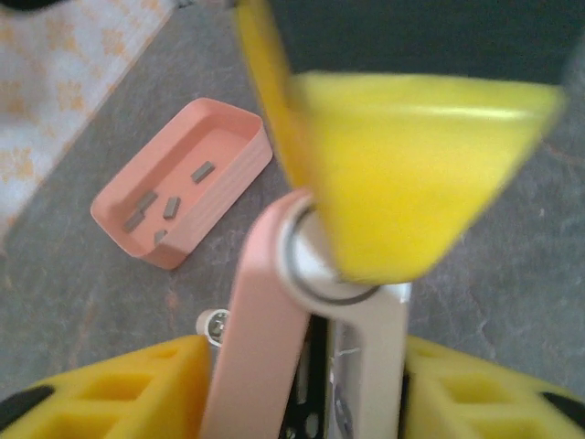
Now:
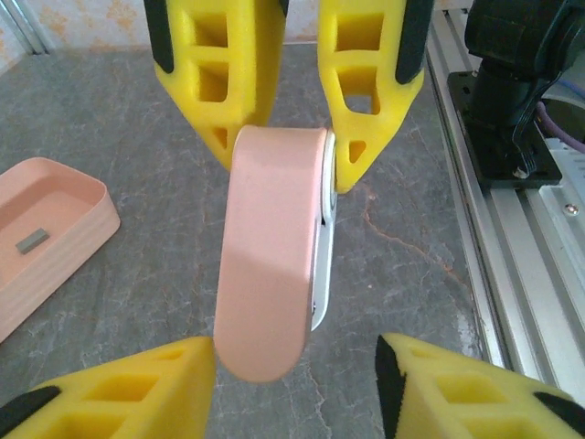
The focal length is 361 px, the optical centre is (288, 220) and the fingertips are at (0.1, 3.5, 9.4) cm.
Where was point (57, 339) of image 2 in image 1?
[231, 252]
